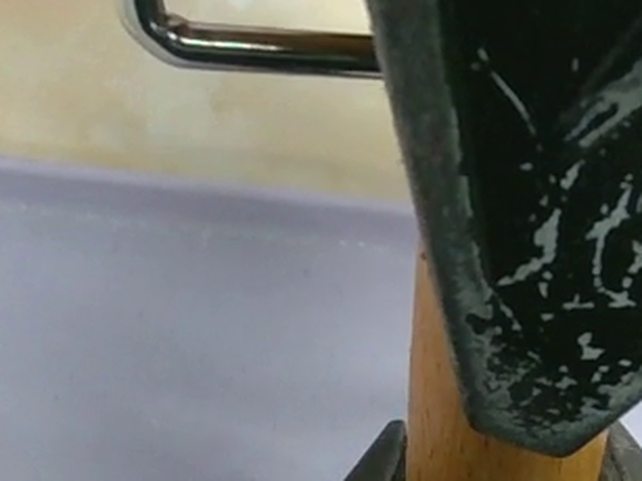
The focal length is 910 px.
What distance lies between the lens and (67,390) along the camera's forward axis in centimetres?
19.3

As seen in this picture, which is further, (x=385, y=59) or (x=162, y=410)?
(x=162, y=410)

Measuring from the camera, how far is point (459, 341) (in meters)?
0.076

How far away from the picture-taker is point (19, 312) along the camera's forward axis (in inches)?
7.79

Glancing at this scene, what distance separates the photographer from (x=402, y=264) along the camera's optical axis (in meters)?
0.202

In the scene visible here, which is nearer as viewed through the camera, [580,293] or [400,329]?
[580,293]

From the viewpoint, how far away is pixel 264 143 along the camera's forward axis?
0.211 m

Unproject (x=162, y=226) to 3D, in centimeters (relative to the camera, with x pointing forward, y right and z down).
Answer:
(20.4, -3.2, -0.2)

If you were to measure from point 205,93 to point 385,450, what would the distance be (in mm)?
110

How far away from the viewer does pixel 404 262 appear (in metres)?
0.202

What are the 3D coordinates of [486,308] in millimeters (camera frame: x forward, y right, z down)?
(71, 13, 5)

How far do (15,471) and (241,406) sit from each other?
0.044m

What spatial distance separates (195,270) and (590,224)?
0.144 m

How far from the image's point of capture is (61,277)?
0.200 m

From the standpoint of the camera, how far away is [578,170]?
2.41 inches

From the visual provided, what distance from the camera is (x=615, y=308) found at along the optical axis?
0.227 ft

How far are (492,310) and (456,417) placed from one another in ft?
0.098

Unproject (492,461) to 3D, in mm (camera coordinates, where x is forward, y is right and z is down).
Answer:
(98, 19, 25)

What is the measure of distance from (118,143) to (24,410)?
60 millimetres

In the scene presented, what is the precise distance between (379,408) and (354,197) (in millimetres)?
48
